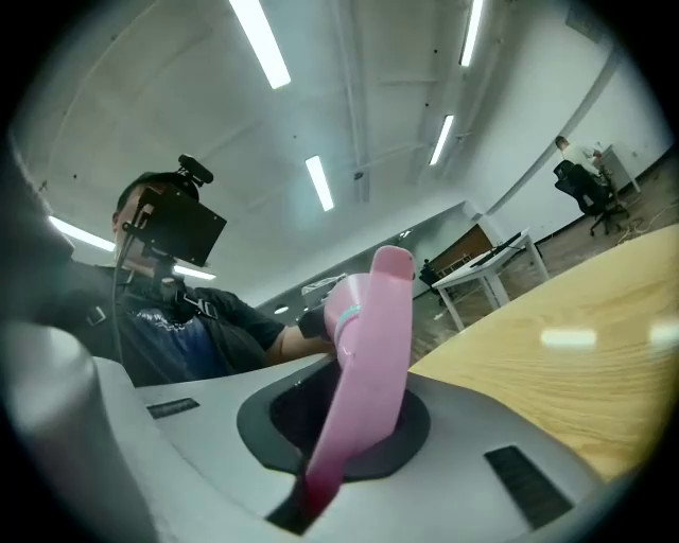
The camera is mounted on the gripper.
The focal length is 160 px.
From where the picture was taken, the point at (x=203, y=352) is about 7.1 in away.
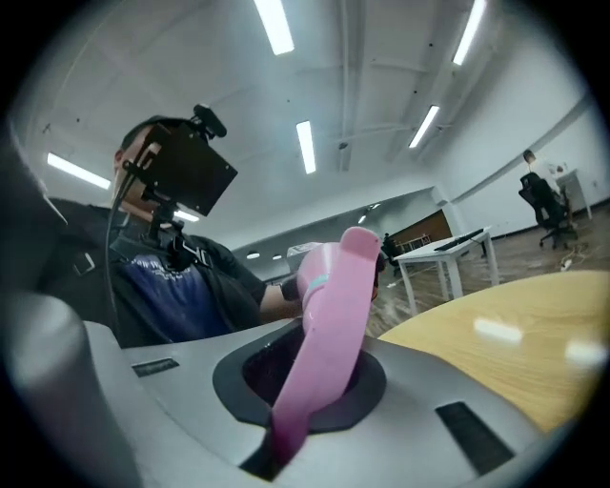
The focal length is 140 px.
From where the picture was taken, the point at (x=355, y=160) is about 157.6 in away.
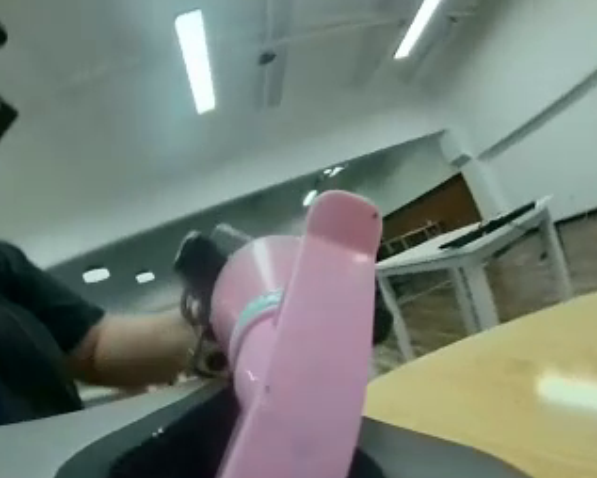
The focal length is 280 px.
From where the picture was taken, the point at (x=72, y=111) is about 108.3 in away.
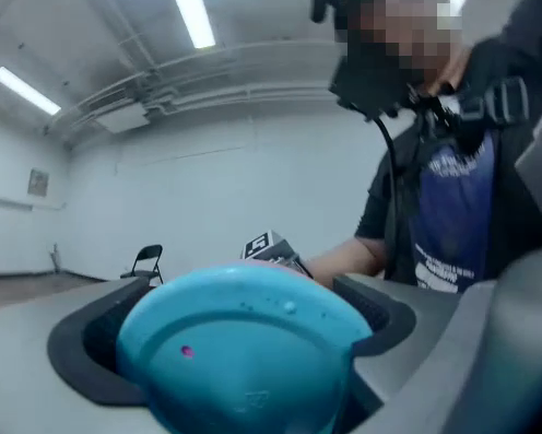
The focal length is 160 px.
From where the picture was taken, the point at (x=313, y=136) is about 122.8 in away.
